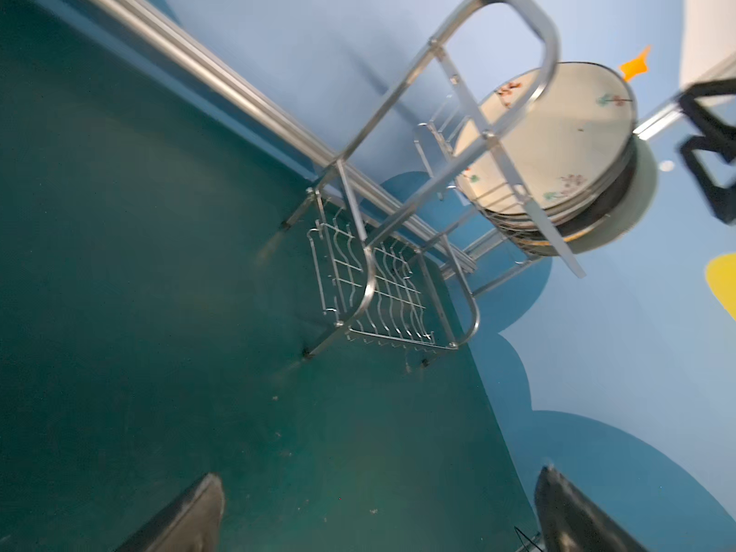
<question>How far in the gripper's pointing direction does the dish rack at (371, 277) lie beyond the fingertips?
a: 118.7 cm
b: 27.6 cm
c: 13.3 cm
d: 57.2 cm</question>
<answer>b</answer>
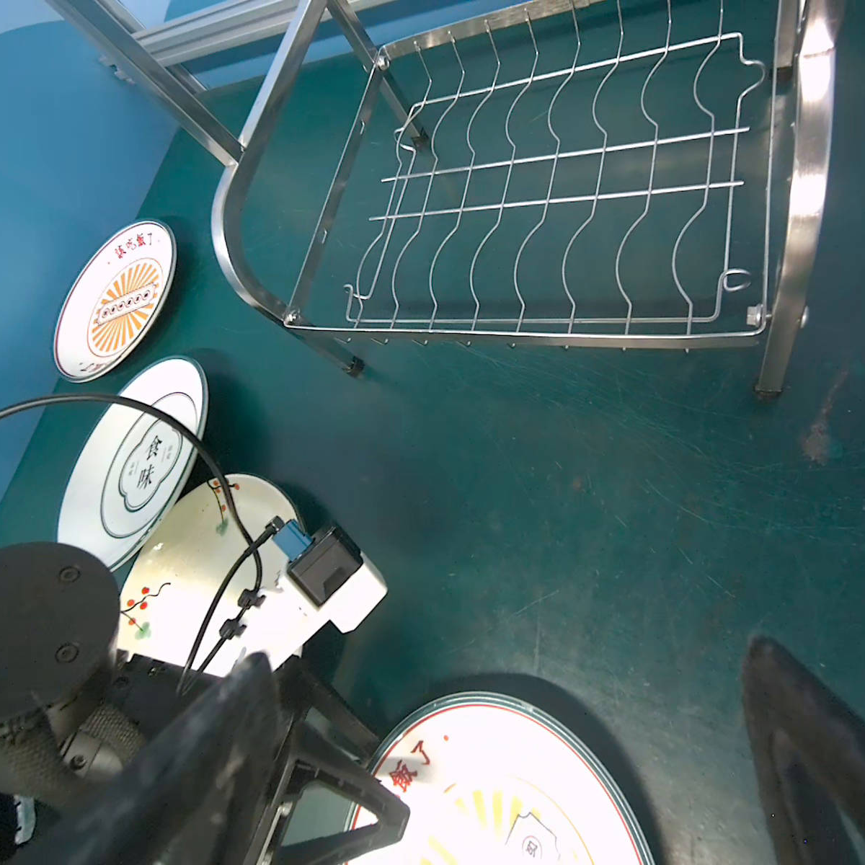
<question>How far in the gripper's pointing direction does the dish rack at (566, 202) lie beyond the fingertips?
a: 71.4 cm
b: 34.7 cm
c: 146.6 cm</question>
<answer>b</answer>
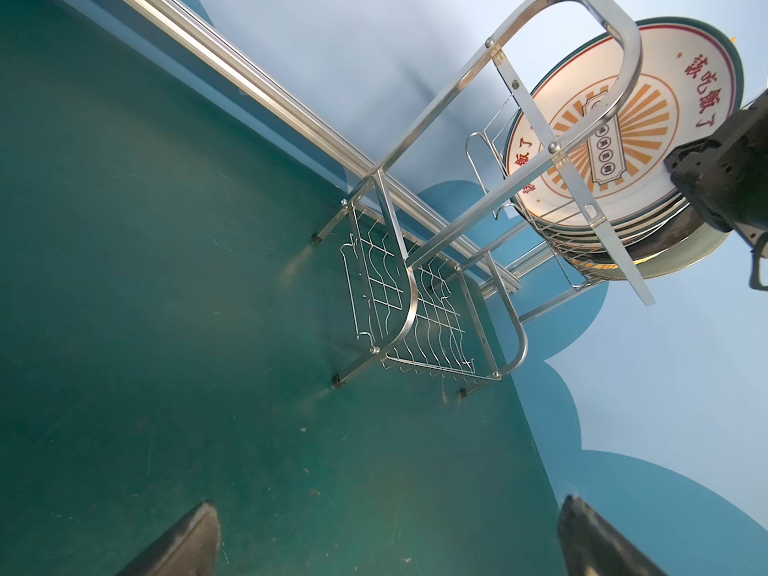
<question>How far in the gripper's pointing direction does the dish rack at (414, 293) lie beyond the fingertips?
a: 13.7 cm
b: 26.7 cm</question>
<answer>b</answer>
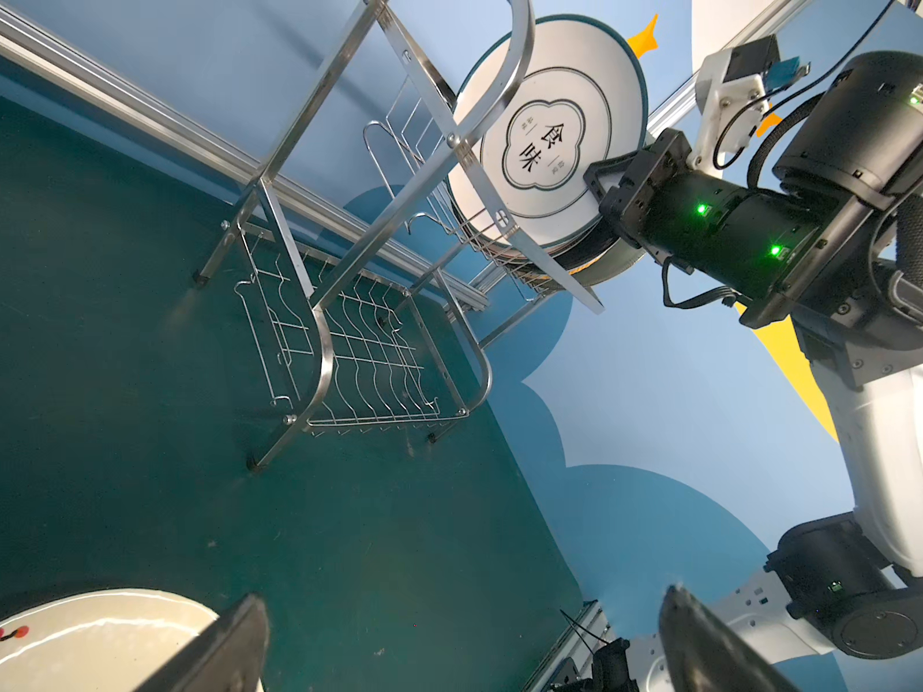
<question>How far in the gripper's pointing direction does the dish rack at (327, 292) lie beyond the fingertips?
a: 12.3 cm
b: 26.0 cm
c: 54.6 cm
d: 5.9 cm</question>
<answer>b</answer>
